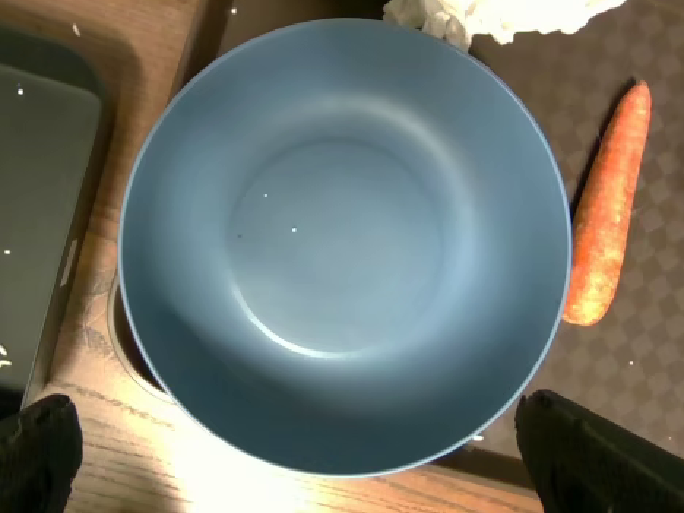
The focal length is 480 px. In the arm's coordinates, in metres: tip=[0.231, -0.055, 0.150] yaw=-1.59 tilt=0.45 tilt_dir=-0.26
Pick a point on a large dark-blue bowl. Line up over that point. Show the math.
Large dark-blue bowl: at (345, 233)
Going straight down, the gripper lands at: (259, 308)
Offset right in the picture ≈ 0.044 m
Offset up in the picture ≈ 0.040 m
Picture right, in the arm's axes = (cos(yaw), sin(yaw)) = (cos(-1.59), sin(-1.59)) = (-0.019, -1.000)
Picture up, in the arm's axes = (-sin(yaw), cos(yaw)) = (1.000, -0.019)
Move = offset right × picture right + offset up × picture up = 0.044 × (-0.019, -1.000) + 0.040 × (1.000, -0.019) = (0.039, -0.045) m
New position = tip + move = (0.231, -0.055) + (0.039, -0.045) = (0.270, -0.100) m
Length of the move = √(0.039² + (-0.045)²) = 0.060 m
Lined up before moving (within 0.02 m)? 0.060 ≥ 0.02, so no
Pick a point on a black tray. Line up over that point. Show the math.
Black tray: at (34, 149)
Going straight down, the gripper lands at: (259, 308)
Offset right in the picture ≈ -0.114 m
Offset up in the picture ≈ 0.079 m
Picture right, in the arm's axes = (cos(yaw), sin(yaw)) = (cos(-1.59), sin(-1.59)) = (-0.019, -1.000)
Picture up, in the arm's axes = (-sin(yaw), cos(yaw)) = (1.000, -0.019)
Move = offset right × picture right + offset up × picture up = -0.114 × (-0.019, -1.000) + 0.079 × (1.000, -0.019) = (0.081, 0.112) m
New position = tip + move = (0.231, -0.055) + (0.081, 0.112) = (0.312, 0.057) m
Length of the move = √(0.081² + 0.112²) = 0.138 m
Lined up before moving (within 0.02 m)? 0.138 ≥ 0.02, so no
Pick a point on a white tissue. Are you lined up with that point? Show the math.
White tissue: at (456, 13)
Going straight down, the gripper lands at: (259, 308)
Offset right in the picture ≈ 0.095 m
Offset up in the picture ≈ 0.149 m
Picture right, in the arm's axes = (cos(yaw), sin(yaw)) = (cos(-1.59), sin(-1.59)) = (-0.019, -1.000)
Picture up, in the arm's axes = (-sin(yaw), cos(yaw)) = (1.000, -0.019)
Move = offset right × picture right + offset up × picture up = 0.095 × (-0.019, -1.000) + 0.149 × (1.000, -0.019) = (0.147, -0.098) m
New position = tip + move = (0.231, -0.055) + (0.147, -0.098) = (0.378, -0.153) m
Length of the move = √(0.147² + (-0.098)²) = 0.177 m
Lined up (within 0.02 m)? 0.177 ≥ 0.02, so no
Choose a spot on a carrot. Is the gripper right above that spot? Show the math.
Carrot: at (605, 206)
Going straight down, the gripper lands at: (259, 308)
Offset right in the picture ≈ 0.177 m
Offset up in the picture ≈ 0.055 m
Picture right, in the arm's axes = (cos(yaw), sin(yaw)) = (cos(-1.59), sin(-1.59)) = (-0.019, -1.000)
Picture up, in the arm's axes = (-sin(yaw), cos(yaw)) = (1.000, -0.019)
Move = offset right × picture right + offset up × picture up = 0.177 × (-0.019, -1.000) + 0.055 × (1.000, -0.019) = (0.052, -0.178) m
New position = tip + move = (0.231, -0.055) + (0.052, -0.178) = (0.283, -0.233) m
Length of the move = √(0.052² + (-0.178)²) = 0.185 m
Lined up (within 0.02 m)? 0.185 ≥ 0.02, so no
